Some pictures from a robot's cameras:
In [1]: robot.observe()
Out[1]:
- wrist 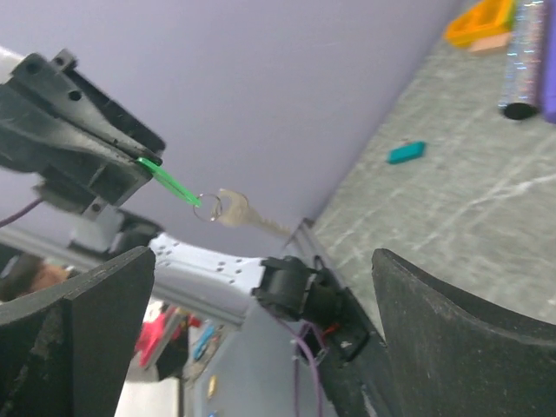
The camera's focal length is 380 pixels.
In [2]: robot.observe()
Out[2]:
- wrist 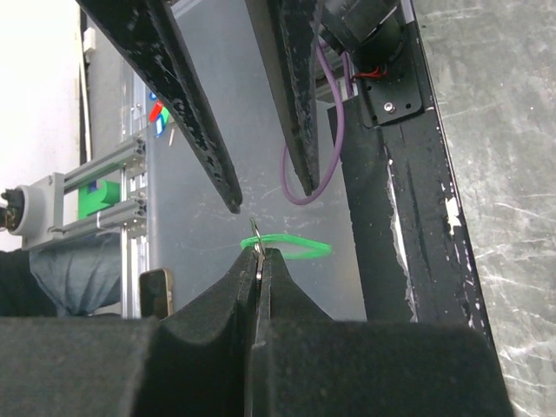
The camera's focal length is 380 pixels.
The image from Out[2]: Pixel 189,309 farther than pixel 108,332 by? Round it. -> The front-to-back separation from pixel 108,332 back to pixel 189,309 is 5 cm.
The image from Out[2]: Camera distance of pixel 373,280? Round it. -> Pixel 373,280 appears at a camera distance of 43 cm.
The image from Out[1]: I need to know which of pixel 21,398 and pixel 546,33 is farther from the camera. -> Of the pair pixel 21,398 and pixel 546,33, the one farther out is pixel 546,33.
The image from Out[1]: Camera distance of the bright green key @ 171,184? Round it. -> Seen from the camera, the bright green key @ 171,184 lies at a depth of 21 cm.
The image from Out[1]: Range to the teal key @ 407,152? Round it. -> Looking through the camera, the teal key @ 407,152 is about 65 cm away.
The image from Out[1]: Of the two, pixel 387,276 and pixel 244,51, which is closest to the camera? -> Between pixel 387,276 and pixel 244,51, the lens is nearest to pixel 387,276.
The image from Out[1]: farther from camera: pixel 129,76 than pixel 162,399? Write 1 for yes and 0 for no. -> 0
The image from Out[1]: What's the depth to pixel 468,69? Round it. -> The distance from the camera to pixel 468,69 comes out to 63 cm.
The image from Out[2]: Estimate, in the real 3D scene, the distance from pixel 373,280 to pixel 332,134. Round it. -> The distance from pixel 373,280 to pixel 332,134 is 19 cm.
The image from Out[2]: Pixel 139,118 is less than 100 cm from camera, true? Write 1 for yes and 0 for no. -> 1
